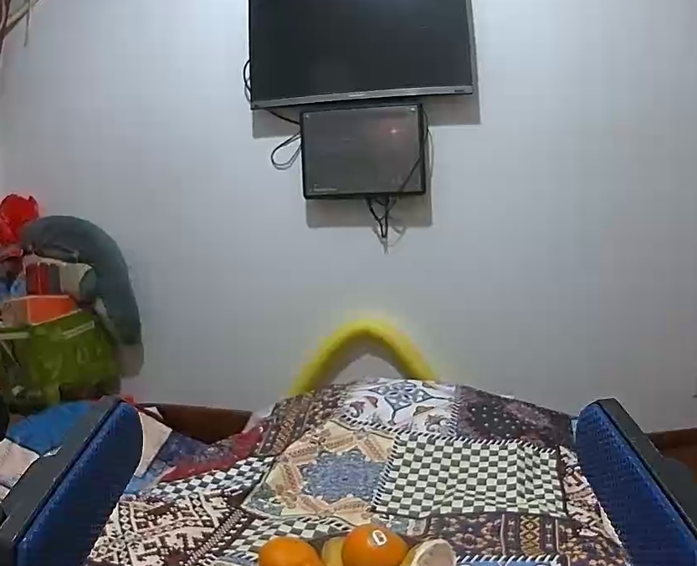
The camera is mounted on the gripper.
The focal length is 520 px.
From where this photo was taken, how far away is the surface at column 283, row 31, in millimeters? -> roughly 1532 millimeters
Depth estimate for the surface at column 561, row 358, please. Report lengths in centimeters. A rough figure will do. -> roughly 163 centimeters
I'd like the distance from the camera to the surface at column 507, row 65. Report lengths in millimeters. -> roughly 1483 millimeters
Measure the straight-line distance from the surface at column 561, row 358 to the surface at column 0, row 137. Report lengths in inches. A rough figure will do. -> roughly 98 inches
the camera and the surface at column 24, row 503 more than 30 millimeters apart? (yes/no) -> yes
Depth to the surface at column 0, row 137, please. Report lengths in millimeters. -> roughly 1900 millimeters
